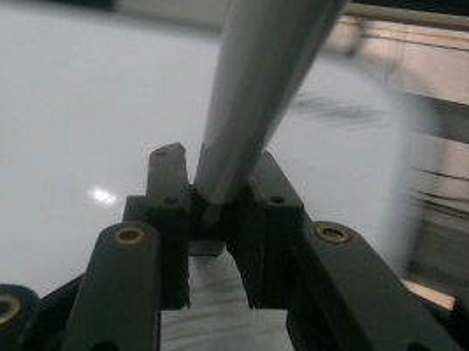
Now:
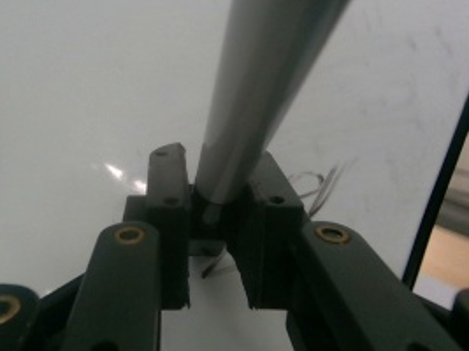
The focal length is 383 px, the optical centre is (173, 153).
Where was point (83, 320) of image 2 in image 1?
on the gripper
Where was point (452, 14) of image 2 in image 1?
[366, 177]
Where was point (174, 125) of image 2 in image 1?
hidden
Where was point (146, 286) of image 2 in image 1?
on the gripper
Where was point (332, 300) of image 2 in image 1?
on the gripper
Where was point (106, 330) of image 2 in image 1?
on the gripper
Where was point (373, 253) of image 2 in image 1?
on the gripper
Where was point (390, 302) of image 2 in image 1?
on the gripper
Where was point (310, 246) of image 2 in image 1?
on the gripper
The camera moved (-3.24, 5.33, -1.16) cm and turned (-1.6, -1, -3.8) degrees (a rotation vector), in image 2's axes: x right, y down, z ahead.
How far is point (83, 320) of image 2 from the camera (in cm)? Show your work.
In image 1: it moves with the camera, so can't triangulate
Depth by eye ≈ 5.2 cm
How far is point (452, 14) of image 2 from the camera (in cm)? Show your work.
In image 1: (366, 177)
Lens distortion: small
With the camera's turn undone = (366, 177) rotated by (1.6, 1, 3.8) degrees = (372, 179)
Shift in y = 179 − 14 = 165 px
Pixels from centre = 179 − 153 = 26 px
Depth = (focal length × move down − pixels from centre × move ahead) ÷ shift = (383 × 5.33 − 26 × (-1.16)) ÷ 165 = (2041.39 − (-30.16)) ÷ 165 = 2071.55 ÷ 165 = 12.6 cm
